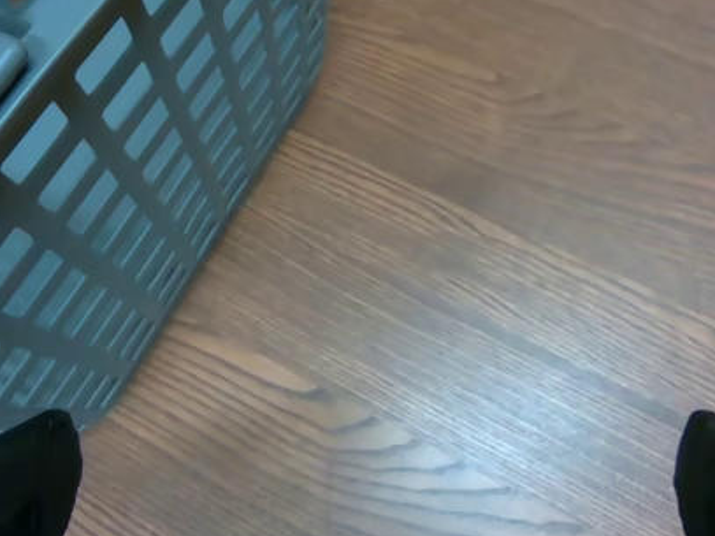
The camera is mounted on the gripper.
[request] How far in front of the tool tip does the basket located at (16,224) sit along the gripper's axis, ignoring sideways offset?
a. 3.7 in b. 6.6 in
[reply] a. 3.7 in
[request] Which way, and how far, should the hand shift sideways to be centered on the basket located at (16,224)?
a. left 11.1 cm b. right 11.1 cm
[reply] a. left 11.1 cm
